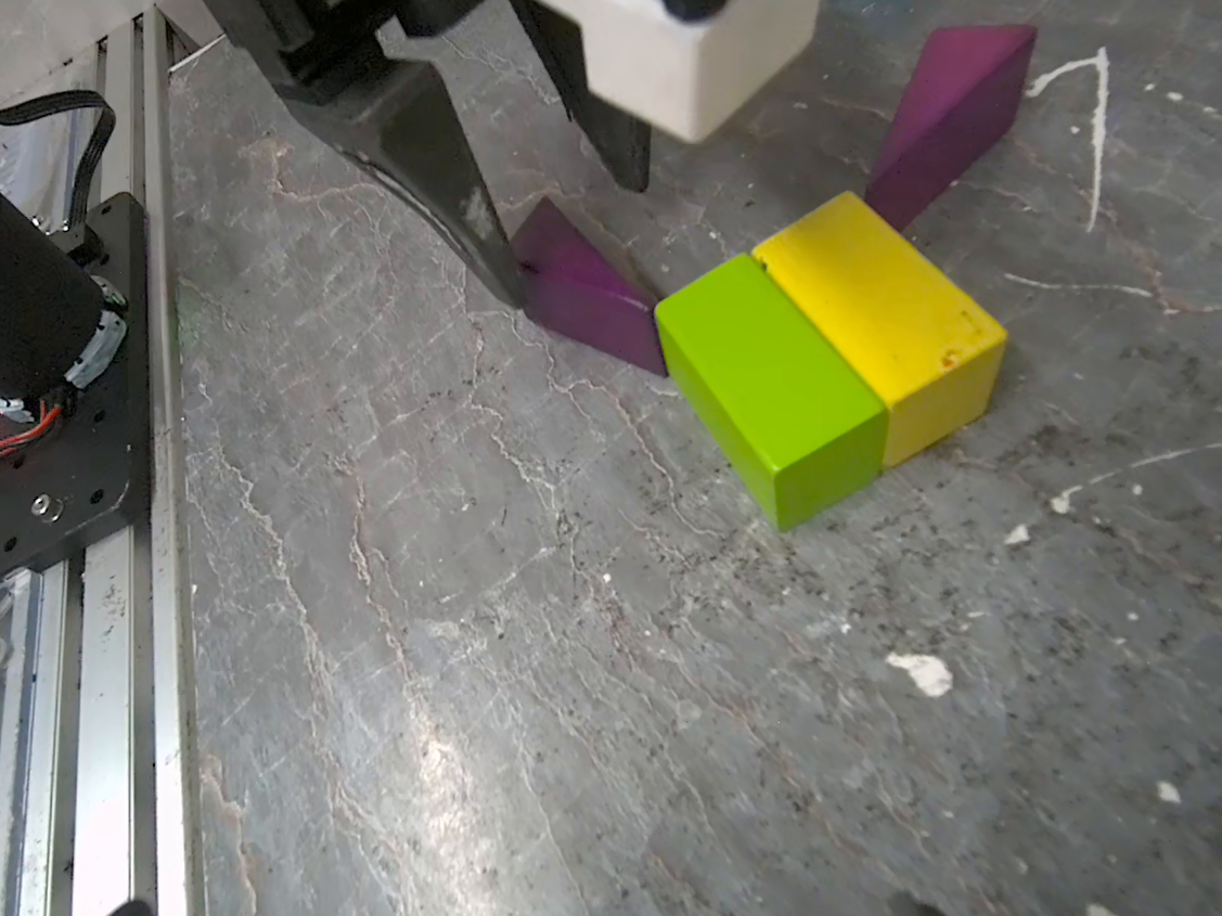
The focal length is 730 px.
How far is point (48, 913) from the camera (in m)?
0.21
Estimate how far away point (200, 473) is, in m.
0.28
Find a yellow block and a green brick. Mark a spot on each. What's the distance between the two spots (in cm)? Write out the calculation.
Yellow block: pixel (882, 302), depth ≈ 17.4 cm
Green brick: pixel (795, 420), depth ≈ 16.8 cm
Gap in the image plane ≈ 3.5 cm
Depth gap = 17.4 - 16.8 = 0.6 cm
Distance = √(gap in the image plane² + depth gap²) = √(3.5² + 0.6²) = 3.6 cm
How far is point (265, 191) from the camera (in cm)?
34.9
